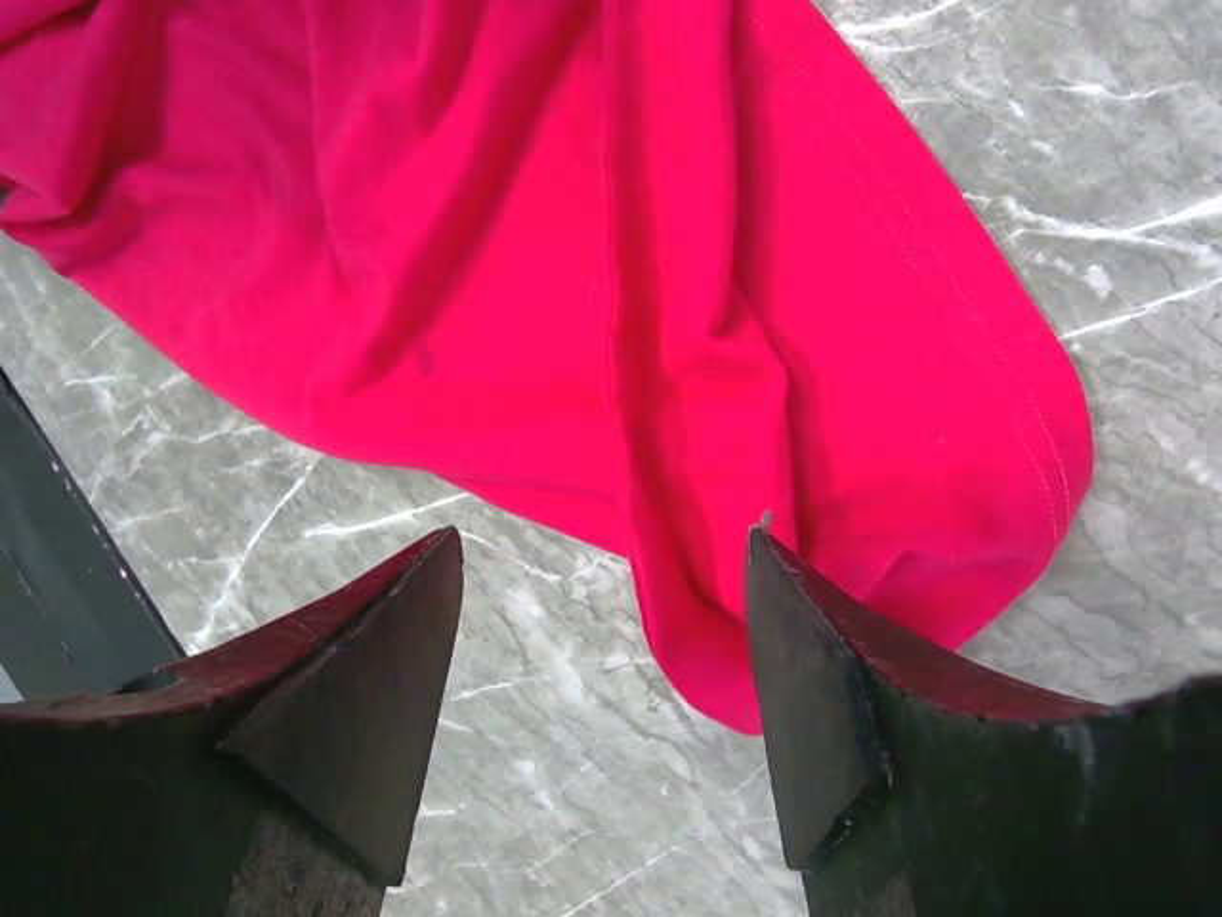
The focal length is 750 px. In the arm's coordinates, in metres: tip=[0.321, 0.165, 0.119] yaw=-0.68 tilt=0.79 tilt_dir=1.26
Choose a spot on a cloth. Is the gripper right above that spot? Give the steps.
Cloth: at (625, 266)
Going straight down, the gripper lands at: (711, 474)
Error right in the picture ≈ -0.027 m
Error up in the picture ≈ 0.063 m
Picture right, in the arm's axes = (cos(yaw), sin(yaw)) = (cos(-0.68), sin(-0.68)) = (0.778, -0.629)
Picture up, in the arm's axes = (-sin(yaw), cos(yaw)) = (0.629, 0.778)
Move = error right × picture right + error up × picture up = -0.027 × (0.778, -0.629) + 0.063 × (0.629, 0.778) = (0.019, 0.066) m
Target = tip + move = (0.321, 0.165) + (0.019, 0.066) = (0.340, 0.231) m
Distance to move = √(0.019² + 0.066²) = 0.069 m
Lined up (within 0.02 m)? 0.069 ≥ 0.02, so no
